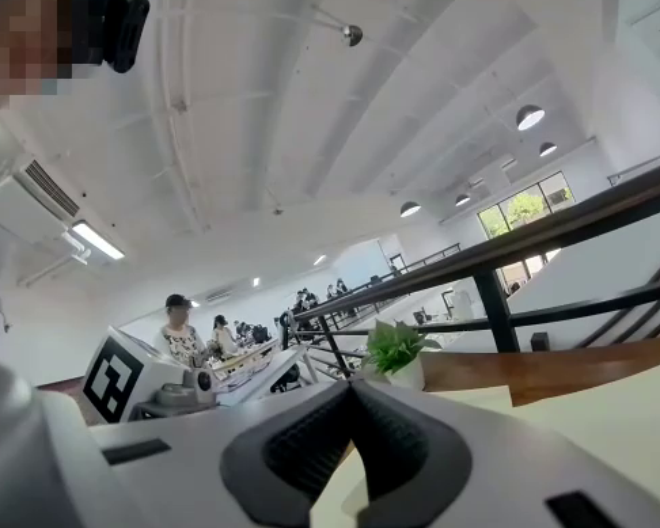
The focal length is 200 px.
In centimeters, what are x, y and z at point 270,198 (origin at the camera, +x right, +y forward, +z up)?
(-126.0, 426.9, 138.8)

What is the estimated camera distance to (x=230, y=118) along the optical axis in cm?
230.7

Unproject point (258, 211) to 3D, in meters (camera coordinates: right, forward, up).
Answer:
(-1.603, 4.509, 1.195)

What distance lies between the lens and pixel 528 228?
335 mm

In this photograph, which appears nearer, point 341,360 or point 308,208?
point 341,360

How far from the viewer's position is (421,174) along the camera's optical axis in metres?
4.782

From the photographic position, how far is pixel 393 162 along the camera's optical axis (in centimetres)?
417.1

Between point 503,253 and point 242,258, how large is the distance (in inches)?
176.99

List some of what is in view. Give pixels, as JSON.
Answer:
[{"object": "folder", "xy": [632, 440]}]

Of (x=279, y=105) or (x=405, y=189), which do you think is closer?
(x=279, y=105)

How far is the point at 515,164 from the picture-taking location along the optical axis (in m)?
3.657

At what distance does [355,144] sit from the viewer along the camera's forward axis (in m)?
3.548

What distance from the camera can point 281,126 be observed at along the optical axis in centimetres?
278.1

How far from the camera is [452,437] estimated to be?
0.043 m

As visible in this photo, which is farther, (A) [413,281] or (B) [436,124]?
(B) [436,124]

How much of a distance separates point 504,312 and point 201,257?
15.855 ft

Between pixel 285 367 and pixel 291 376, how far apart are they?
40.28 inches

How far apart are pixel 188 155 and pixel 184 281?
8.644ft
